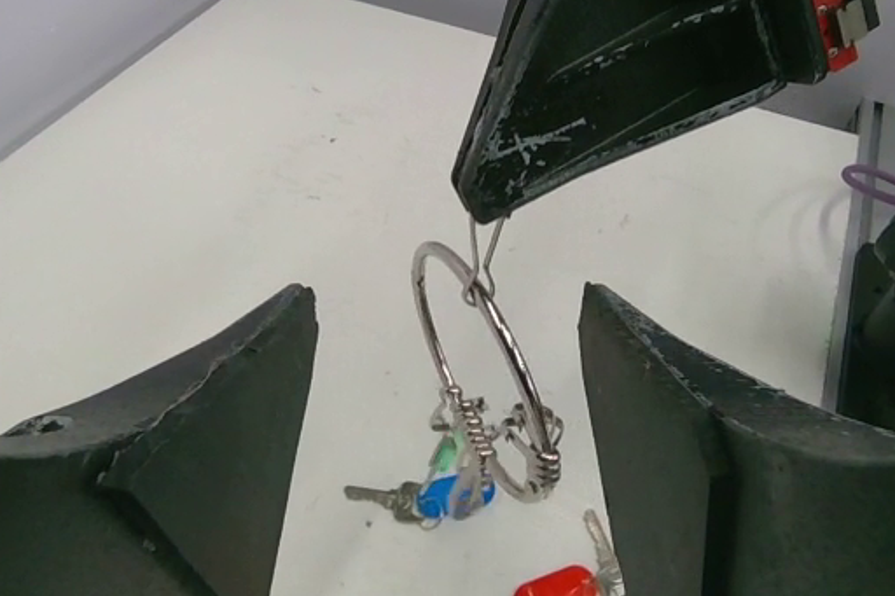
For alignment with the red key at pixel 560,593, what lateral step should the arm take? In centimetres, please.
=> 6.1 centimeters right
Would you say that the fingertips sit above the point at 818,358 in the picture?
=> Yes
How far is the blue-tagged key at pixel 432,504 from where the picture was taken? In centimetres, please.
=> Approx. 40.9 centimeters
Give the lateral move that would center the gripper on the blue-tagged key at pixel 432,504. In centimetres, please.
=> 1.1 centimeters left
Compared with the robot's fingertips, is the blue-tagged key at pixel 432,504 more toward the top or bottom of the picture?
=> Bottom
